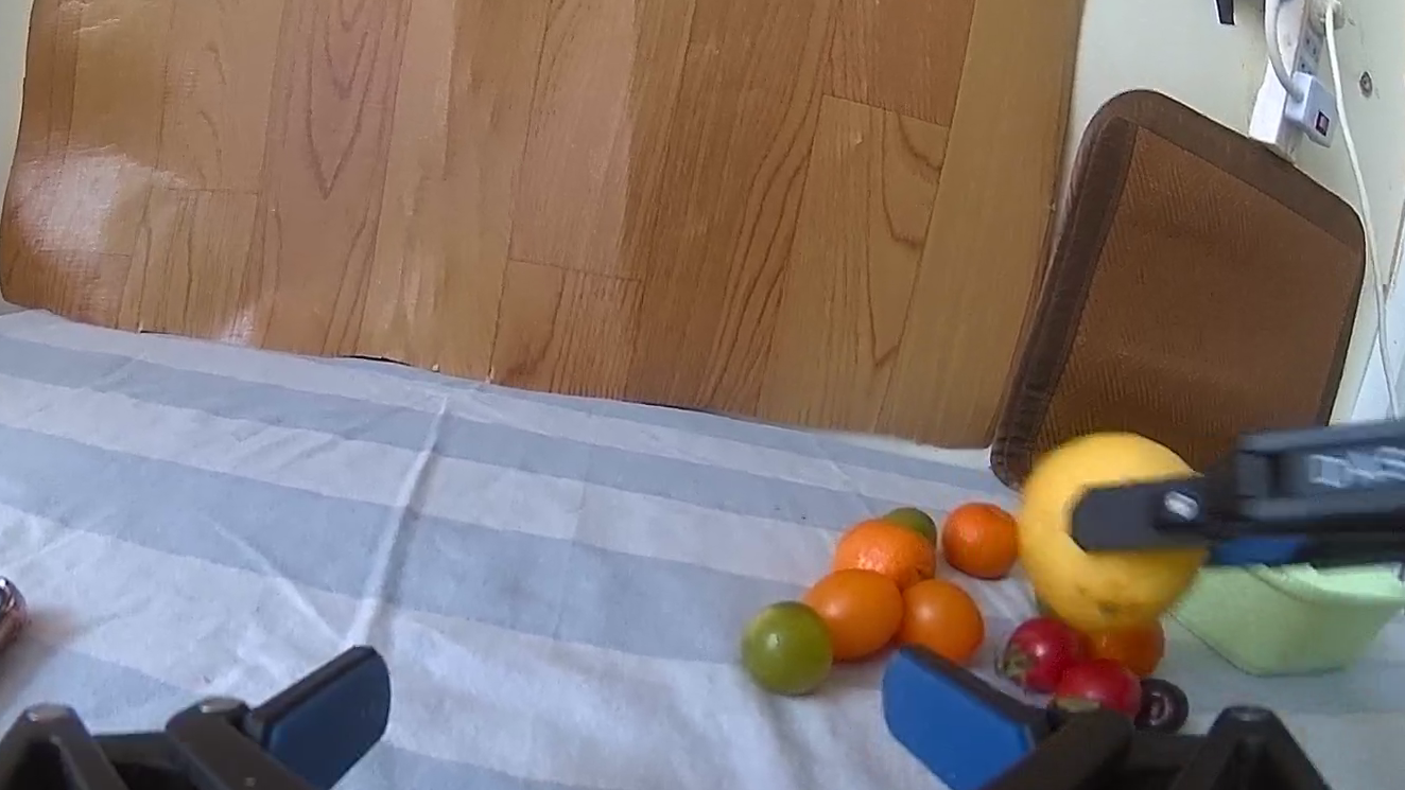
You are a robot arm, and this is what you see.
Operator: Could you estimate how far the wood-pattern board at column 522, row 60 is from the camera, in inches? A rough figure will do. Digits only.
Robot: 17
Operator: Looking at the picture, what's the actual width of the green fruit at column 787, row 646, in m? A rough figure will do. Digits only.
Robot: 0.03
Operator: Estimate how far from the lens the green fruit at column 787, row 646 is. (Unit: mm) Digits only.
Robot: 222
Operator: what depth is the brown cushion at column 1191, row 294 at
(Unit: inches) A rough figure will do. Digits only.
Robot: 19
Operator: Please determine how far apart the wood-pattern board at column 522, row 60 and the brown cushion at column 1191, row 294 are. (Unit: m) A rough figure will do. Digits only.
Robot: 0.51
